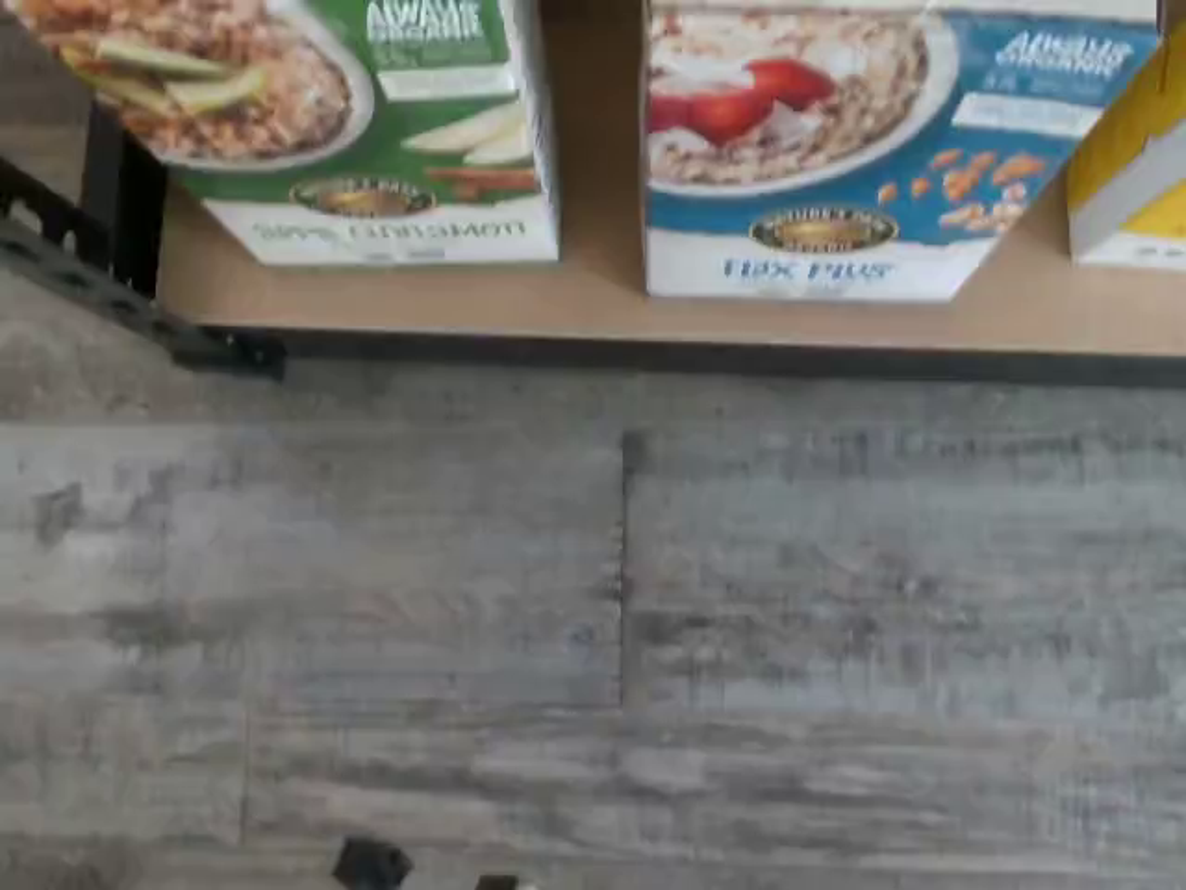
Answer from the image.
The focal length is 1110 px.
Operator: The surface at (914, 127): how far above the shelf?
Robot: Its height is 6.0 inches.
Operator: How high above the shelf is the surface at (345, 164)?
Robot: It's 4.4 inches up.
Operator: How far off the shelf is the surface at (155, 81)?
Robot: It's 6.5 inches up.
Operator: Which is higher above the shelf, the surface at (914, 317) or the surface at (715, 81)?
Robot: The surface at (715, 81) is higher.
